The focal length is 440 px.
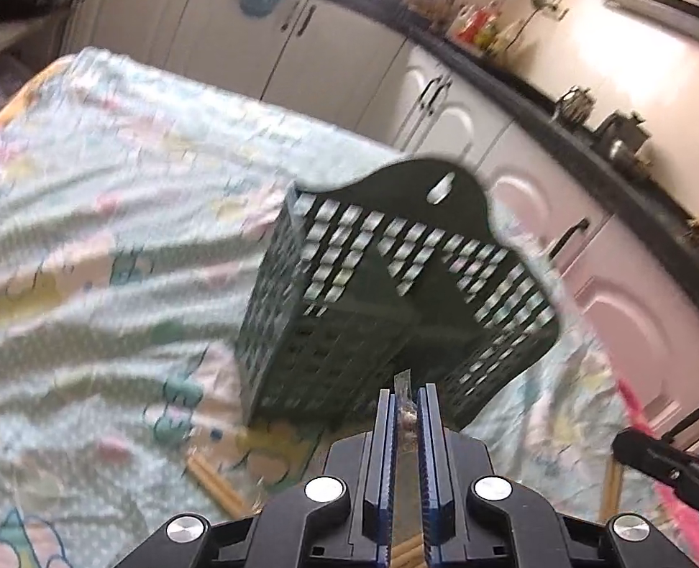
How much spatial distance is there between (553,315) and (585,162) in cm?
57.8

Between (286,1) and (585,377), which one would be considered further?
(286,1)

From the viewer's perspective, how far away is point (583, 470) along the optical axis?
0.326 meters

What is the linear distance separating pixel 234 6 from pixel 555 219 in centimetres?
128.8

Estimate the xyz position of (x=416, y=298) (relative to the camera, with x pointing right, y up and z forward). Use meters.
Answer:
(0.043, -0.010, 0.289)

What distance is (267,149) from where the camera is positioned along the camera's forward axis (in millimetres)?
509

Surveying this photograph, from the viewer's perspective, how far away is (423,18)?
1.644 metres

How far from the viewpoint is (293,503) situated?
0.225ft

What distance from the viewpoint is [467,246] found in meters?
0.286

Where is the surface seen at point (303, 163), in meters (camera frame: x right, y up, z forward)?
(-0.058, 0.145, 0.521)

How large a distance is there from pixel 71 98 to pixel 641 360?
84.7 cm

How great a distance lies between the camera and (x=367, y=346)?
0.725ft

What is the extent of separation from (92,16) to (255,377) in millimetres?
1642

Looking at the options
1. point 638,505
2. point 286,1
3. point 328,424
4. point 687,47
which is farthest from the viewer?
point 286,1

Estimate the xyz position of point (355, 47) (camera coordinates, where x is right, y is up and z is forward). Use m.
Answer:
(0.003, 0.887, 1.503)

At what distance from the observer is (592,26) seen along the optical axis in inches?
53.53

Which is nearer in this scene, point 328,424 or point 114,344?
point 114,344

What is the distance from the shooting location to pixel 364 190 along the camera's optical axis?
0.786ft

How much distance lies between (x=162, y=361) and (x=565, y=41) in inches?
74.99

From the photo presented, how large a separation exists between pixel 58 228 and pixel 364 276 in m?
0.230

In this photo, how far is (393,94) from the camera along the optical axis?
59.58 inches

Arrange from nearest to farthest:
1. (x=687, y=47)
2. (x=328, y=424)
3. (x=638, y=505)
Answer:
(x=328, y=424) < (x=638, y=505) < (x=687, y=47)
